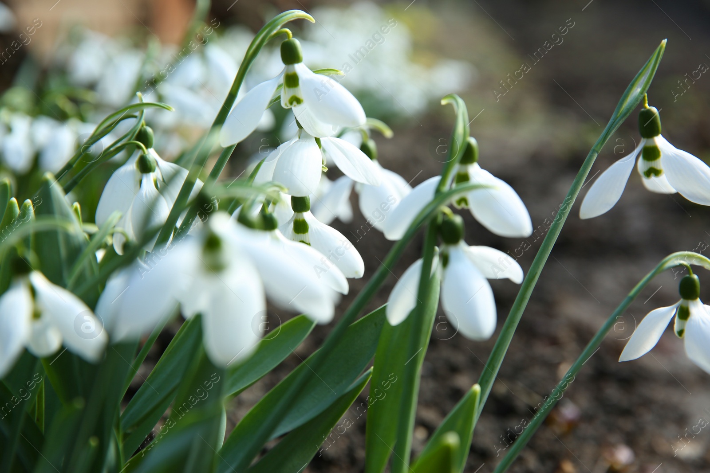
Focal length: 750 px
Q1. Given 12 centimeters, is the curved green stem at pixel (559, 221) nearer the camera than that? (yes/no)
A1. No

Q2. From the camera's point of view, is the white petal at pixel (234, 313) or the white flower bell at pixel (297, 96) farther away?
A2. The white flower bell

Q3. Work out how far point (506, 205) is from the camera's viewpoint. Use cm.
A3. Approximately 15.6 centimeters

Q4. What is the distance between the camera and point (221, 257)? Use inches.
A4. Approximately 5.2 inches

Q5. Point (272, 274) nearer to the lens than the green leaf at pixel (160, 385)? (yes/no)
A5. Yes

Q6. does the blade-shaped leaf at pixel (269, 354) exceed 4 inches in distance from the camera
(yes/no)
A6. Yes

